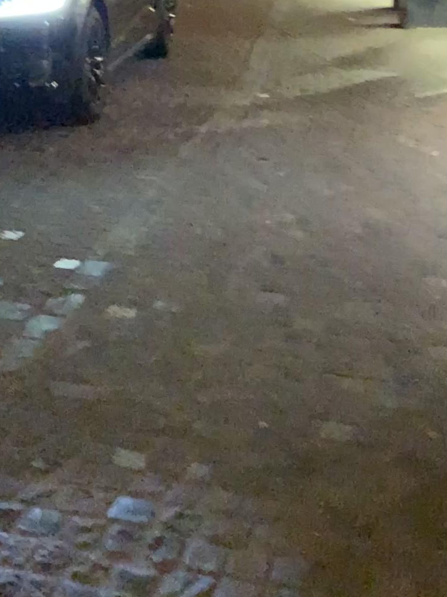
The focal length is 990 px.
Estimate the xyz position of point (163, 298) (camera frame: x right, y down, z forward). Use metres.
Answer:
(-0.22, 0.00, 3.61)

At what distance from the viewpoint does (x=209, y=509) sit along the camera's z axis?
2398 millimetres

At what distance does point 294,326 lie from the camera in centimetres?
343

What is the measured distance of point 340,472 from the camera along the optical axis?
8.43ft

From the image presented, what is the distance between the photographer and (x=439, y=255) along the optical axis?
13.6 ft

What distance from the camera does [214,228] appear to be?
4.39 m

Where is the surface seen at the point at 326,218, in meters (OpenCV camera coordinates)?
(0.48, -0.37, 4.58)

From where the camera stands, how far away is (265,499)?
2.44 m

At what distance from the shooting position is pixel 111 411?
282 cm

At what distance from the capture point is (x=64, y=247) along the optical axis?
13.3 feet

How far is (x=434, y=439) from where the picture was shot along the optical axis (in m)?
2.74
